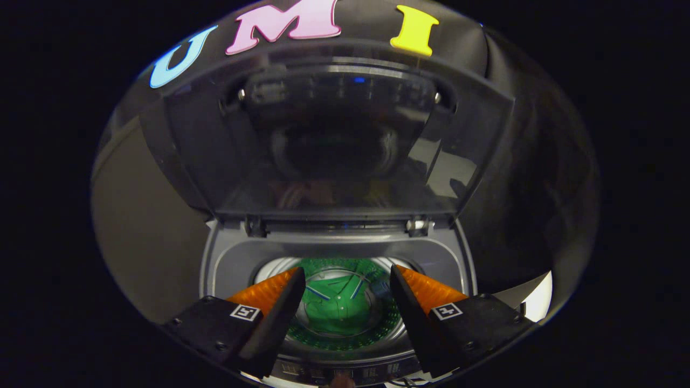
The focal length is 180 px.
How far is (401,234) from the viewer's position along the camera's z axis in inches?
10.03

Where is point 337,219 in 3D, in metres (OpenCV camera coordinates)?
(-0.015, 0.029, 0.246)

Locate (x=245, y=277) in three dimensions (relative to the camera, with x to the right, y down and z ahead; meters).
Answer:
(-0.171, 0.145, 0.230)

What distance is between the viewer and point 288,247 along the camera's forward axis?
0.813 feet

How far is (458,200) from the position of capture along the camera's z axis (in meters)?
0.236

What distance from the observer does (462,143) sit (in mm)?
163

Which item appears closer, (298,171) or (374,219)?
(298,171)

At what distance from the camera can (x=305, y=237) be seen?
0.797ft

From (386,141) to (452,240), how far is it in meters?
0.215

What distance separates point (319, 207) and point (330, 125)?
0.121 metres

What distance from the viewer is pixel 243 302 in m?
0.079

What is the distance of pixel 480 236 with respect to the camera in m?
0.534

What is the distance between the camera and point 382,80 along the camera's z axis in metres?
0.115

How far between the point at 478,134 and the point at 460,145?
0.031 m

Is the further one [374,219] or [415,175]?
[374,219]

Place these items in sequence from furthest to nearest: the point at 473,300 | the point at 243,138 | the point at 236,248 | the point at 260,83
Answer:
the point at 236,248, the point at 243,138, the point at 260,83, the point at 473,300

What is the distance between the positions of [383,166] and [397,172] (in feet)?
0.068

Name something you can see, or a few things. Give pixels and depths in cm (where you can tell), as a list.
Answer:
- pale panel (140,215)
- control panel strip (334,372)
- lid hinges (418,226): 25.5 cm
- green garment (339,310)
- metal drum (272,267): 26.9 cm
- top-loading washing machine (226,258): 20.3 cm
